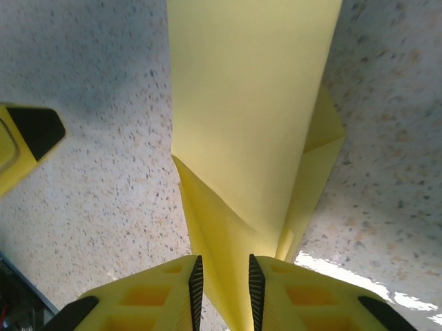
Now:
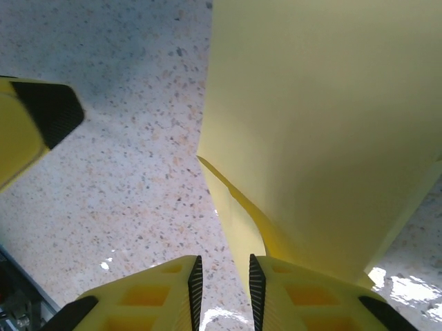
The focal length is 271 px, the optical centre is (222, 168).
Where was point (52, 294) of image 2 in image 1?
[53, 300]
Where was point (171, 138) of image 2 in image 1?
[149, 143]
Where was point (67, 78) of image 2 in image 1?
[66, 102]
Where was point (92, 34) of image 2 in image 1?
[85, 64]
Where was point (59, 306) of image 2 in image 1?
[59, 309]
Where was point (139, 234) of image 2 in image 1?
[127, 230]
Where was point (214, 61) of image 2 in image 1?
[177, 78]
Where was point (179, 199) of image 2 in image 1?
[157, 195]
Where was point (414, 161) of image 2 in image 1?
[320, 141]
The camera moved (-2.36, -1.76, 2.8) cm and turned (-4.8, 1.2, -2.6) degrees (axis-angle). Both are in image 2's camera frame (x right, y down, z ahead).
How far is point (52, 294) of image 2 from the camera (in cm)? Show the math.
Match in image 1: (53, 300)
Lens distortion: small
With the camera's turn undone = (53, 300) rotated by (4.8, -1.2, 2.6) degrees = (46, 267)
Shift in y = 267 − 294 = -27 px
Pixels from centre = 267 − 168 = 99 px
Depth = (focal length × move down − pixels from centre × move ahead) ÷ shift = (271 × (-1.76) − 99 × 2.8) ÷ (-27) = (-476.96 − 277.2) ÷ (-27) = -754.16 ÷ (-27) = 27.9 cm
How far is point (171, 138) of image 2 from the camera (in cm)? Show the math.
Match in image 1: (149, 143)
Lens distortion: small
With the camera's turn undone = (149, 143) rotated by (4.8, -1.2, 2.6) degrees = (144, 116)
Shift in x = 144 − 171 = -27 px
Pixels from centre = 144 − 222 = -78 px
Depth = (focal length × move right − pixels from centre × move ahead) ÷ shift = (271 × (-2.36) − (-78) × 2.8) ÷ (-27) = (-639.56 − (-218.4)) ÷ (-27) = -421.16 ÷ (-27) = 15.6 cm
